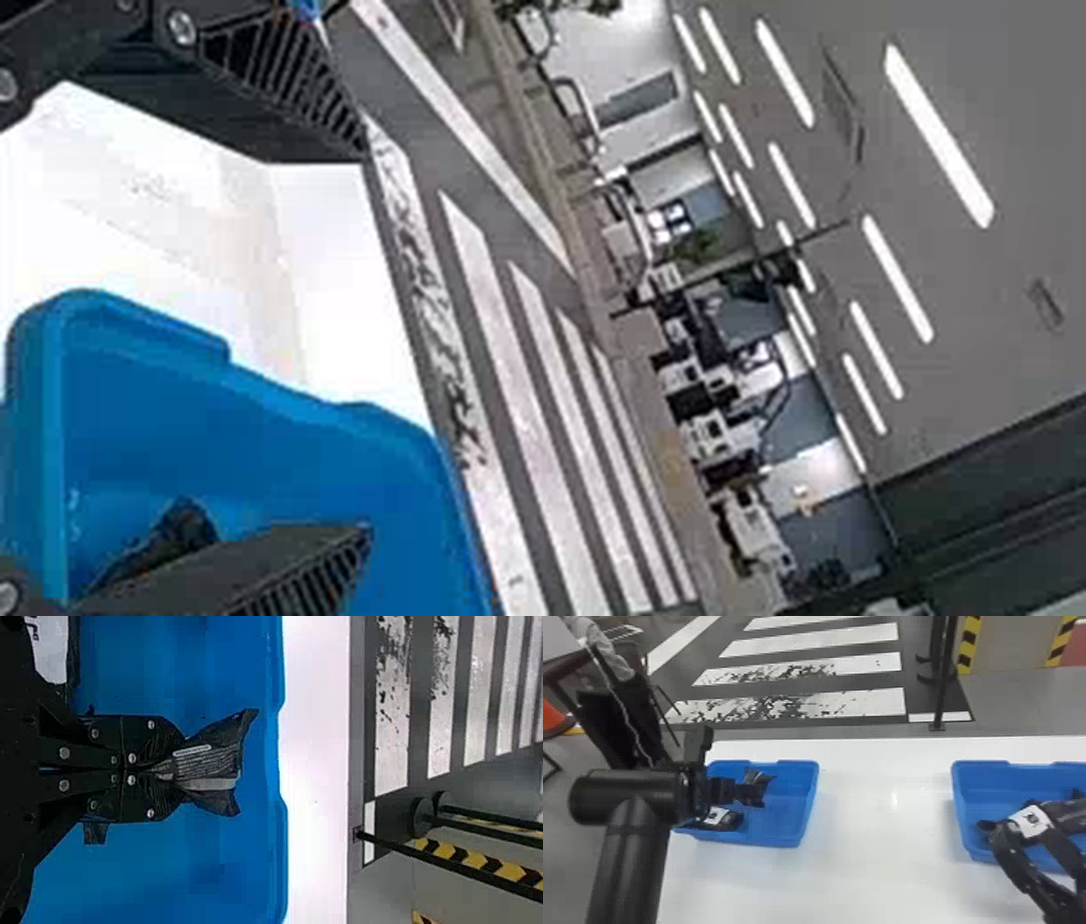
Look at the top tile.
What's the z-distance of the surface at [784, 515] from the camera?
30.4ft

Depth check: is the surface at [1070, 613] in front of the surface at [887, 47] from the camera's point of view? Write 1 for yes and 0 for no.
1

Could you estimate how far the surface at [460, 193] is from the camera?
14.8ft

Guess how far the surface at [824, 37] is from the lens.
18.9ft

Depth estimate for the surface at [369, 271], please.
2.2ft

